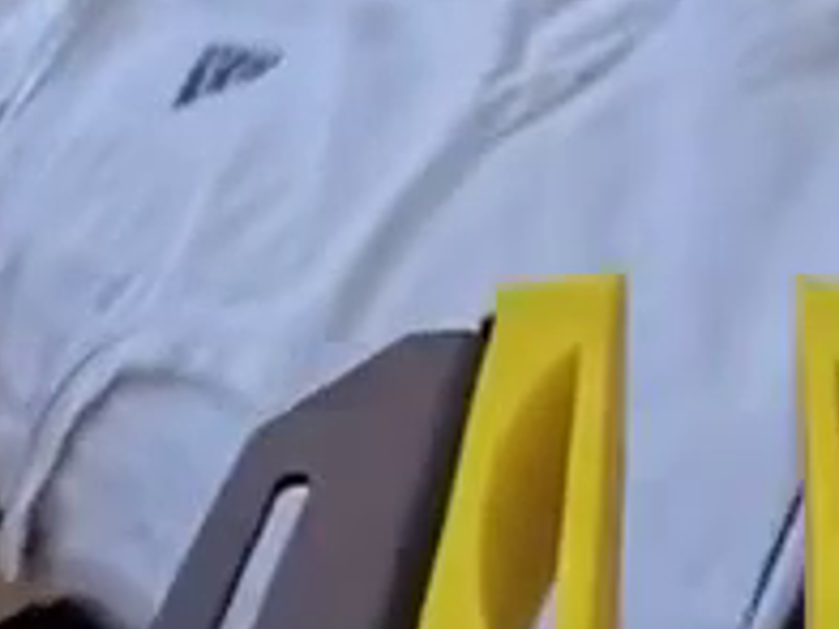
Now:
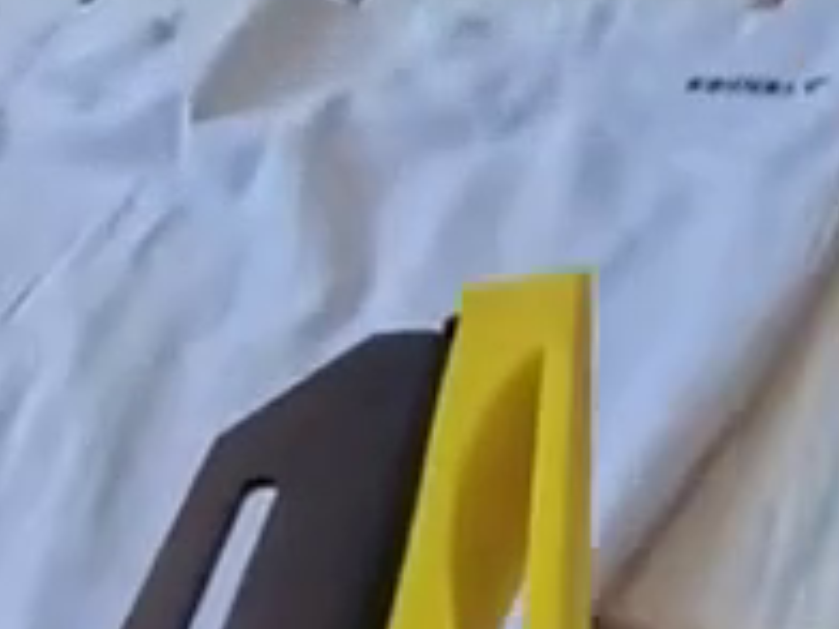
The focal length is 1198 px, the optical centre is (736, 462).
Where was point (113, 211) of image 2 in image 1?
out of view
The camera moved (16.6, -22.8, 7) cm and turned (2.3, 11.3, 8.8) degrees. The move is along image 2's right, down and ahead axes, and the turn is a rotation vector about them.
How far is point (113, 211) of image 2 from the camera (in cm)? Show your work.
Same point in image 1: out of view, so can't triangulate
Estimated depth ≈ 39.0 cm
